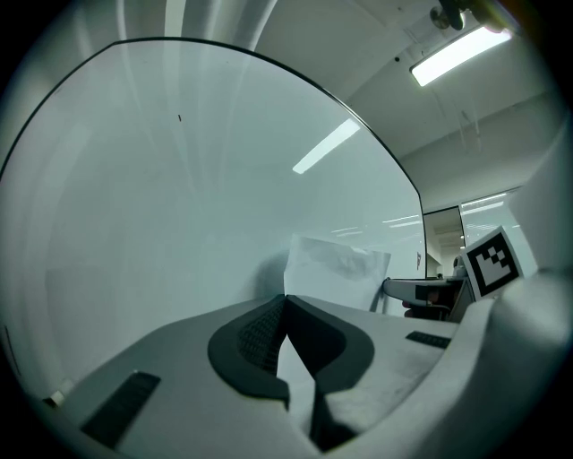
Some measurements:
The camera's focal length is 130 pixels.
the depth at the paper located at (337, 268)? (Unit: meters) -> 0.153
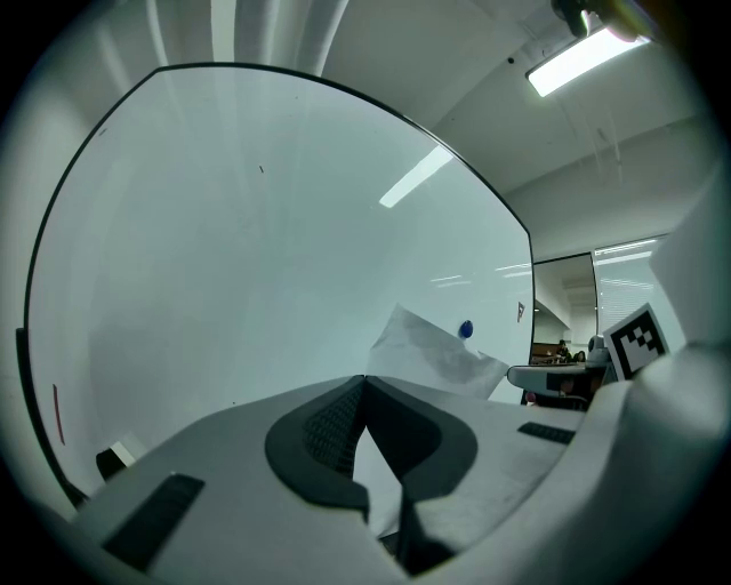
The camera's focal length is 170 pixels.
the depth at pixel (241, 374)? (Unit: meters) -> 0.134
